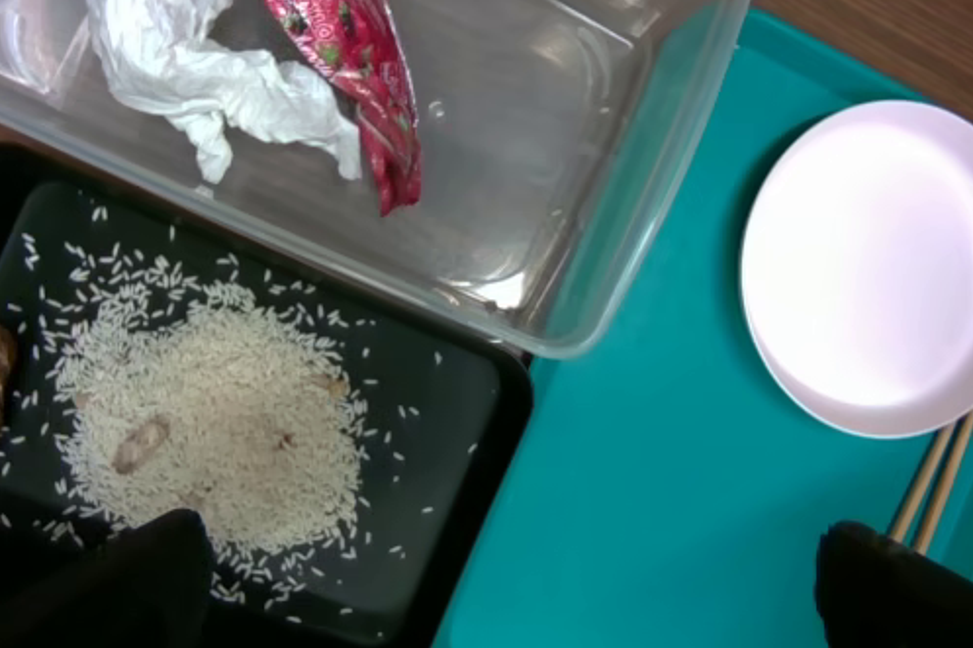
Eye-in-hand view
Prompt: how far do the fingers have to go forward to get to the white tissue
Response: Around 21.7cm

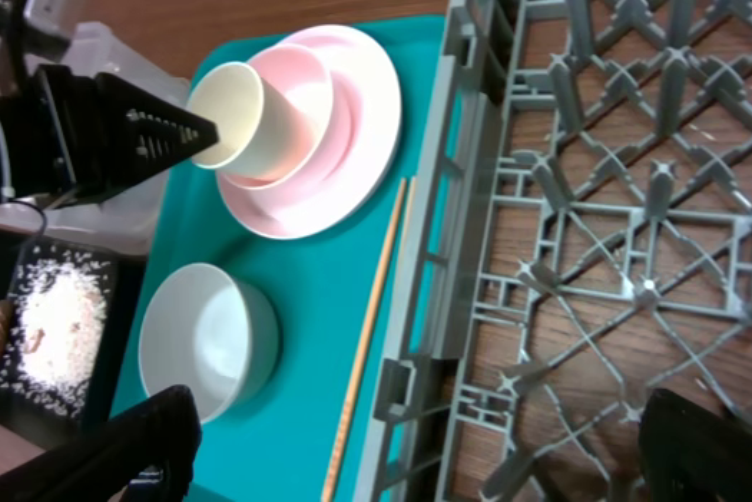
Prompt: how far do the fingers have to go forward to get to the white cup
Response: Around 23.9cm

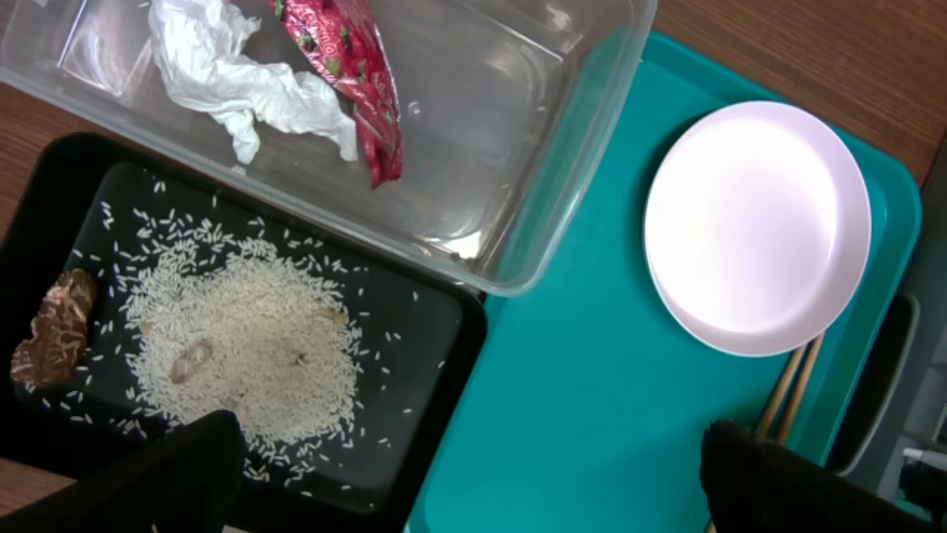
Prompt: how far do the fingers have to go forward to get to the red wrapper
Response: Around 24.4cm

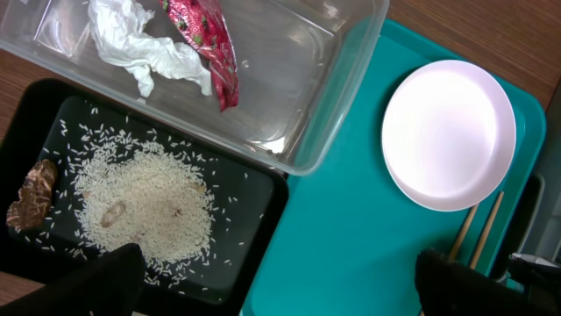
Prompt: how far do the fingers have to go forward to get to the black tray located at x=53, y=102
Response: Around 21.6cm

